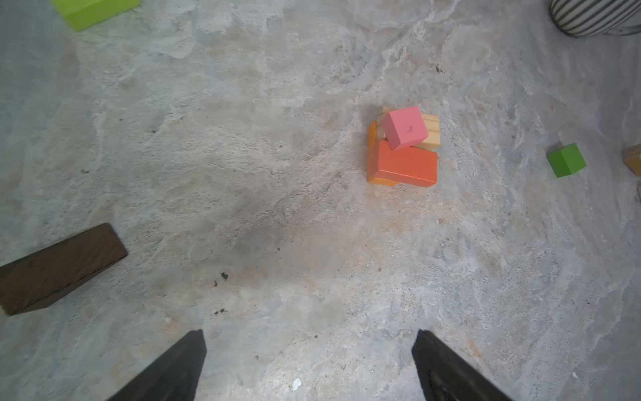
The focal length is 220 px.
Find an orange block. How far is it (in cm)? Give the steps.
Position in the image: (410, 164)
Edges: (372, 157), (437, 170)
Apparent size = √((437 − 372)² + (170 − 157)²) = 66 px
Physical size ≈ 6.3 cm
Depth = focal length × physical size / apparent size = 220 × 6.3 / 66 = 21.0 cm
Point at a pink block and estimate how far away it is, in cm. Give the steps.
Position in the image: (404, 124)
Edges: (385, 134), (423, 120)
Apparent size = √((423 − 385)² + (134 − 120)²) = 40 px
Physical size ≈ 3.5 cm
Depth = focal length × physical size / apparent size = 220 × 3.5 / 40 = 19.2 cm
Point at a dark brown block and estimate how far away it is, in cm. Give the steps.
Position in the image: (43, 276)
Edges: (50, 246), (69, 292)
Apparent size = √((69 − 50)² + (292 − 246)²) = 50 px
Physical size ≈ 3.3 cm
Depth = focal length × physical size / apparent size = 220 × 3.3 / 50 = 14.5 cm
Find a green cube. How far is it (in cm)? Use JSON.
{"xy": [566, 160], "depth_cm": 27.1}
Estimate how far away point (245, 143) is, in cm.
21.1
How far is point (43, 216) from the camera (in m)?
0.17
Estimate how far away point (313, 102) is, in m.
0.23
